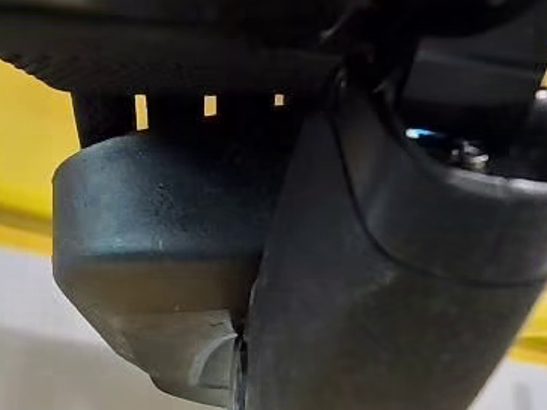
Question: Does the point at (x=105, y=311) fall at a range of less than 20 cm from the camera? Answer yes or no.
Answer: Yes

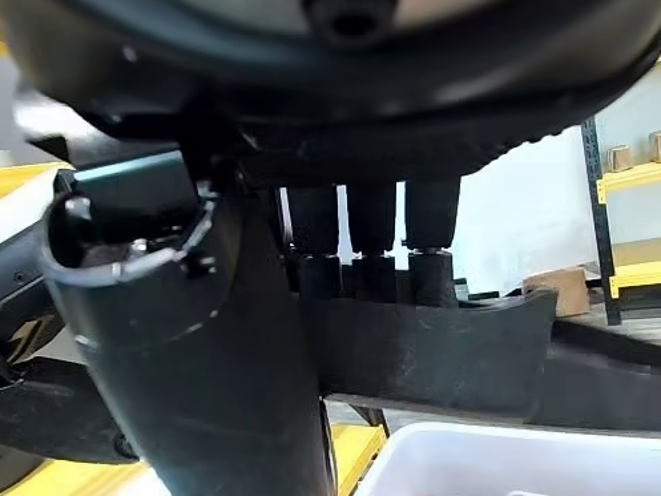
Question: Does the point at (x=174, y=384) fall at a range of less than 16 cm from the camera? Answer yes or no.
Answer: Yes

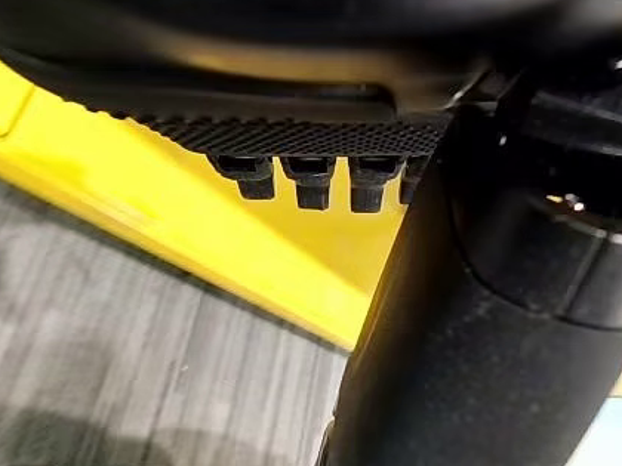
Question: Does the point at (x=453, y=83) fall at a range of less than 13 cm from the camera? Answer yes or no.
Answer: Yes

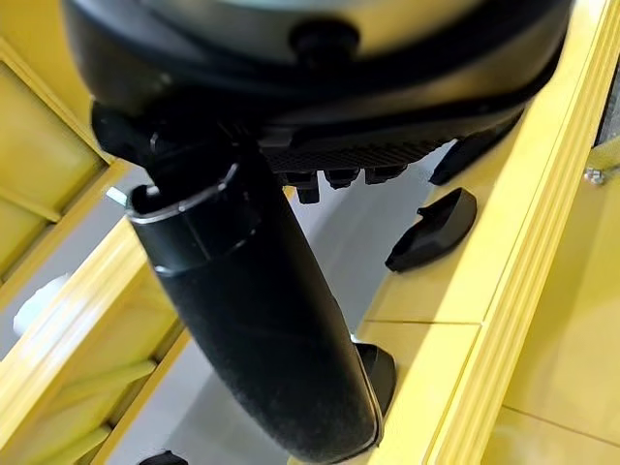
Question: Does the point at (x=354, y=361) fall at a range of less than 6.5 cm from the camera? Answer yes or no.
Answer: No

